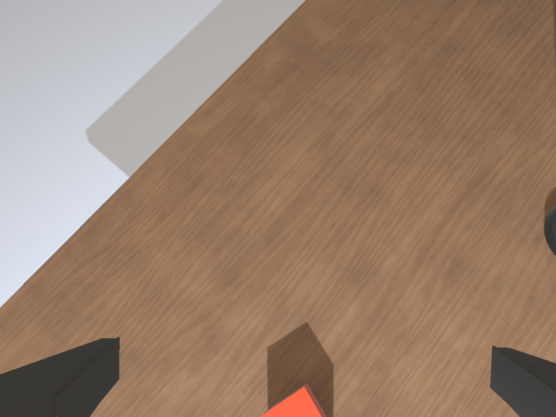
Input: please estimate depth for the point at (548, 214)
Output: approximately 448 mm
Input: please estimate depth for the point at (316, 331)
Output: approximately 436 mm
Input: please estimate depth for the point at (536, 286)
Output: approximately 424 mm
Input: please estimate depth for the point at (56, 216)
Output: approximately 1485 mm
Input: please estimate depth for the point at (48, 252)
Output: approximately 1435 mm
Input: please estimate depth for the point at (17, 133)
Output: approximately 1654 mm
